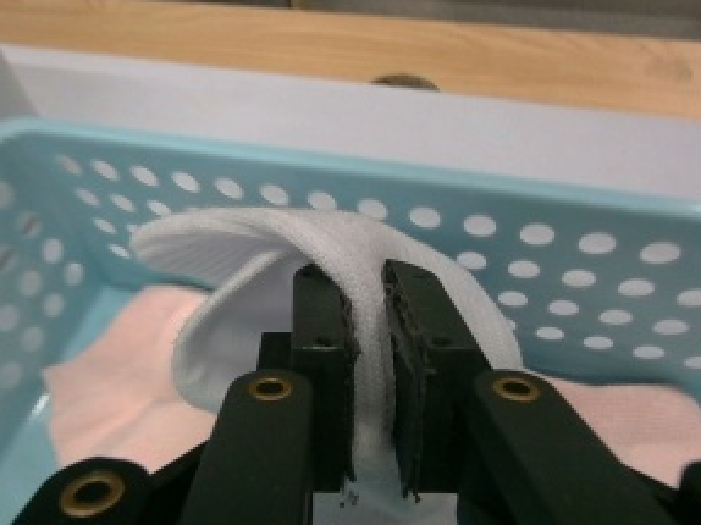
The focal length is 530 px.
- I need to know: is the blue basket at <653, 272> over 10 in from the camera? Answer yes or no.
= no
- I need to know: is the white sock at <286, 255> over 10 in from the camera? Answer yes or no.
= no
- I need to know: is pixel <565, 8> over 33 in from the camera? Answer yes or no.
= yes
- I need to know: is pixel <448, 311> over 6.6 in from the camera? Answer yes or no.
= no
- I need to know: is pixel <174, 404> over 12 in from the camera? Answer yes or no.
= no
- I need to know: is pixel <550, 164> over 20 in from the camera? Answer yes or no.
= no
